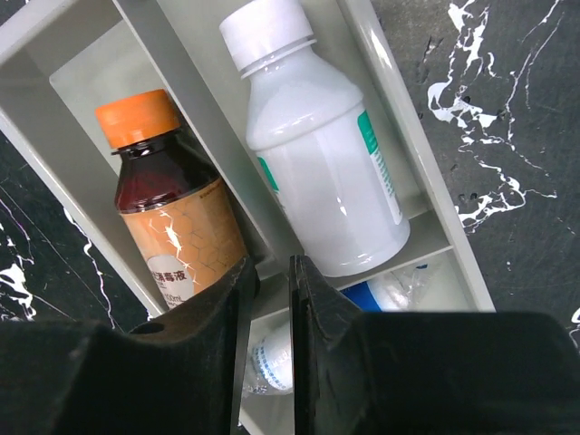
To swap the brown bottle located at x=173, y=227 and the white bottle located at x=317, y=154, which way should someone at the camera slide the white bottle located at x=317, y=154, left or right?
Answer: left
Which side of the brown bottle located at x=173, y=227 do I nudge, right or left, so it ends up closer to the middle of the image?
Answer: left
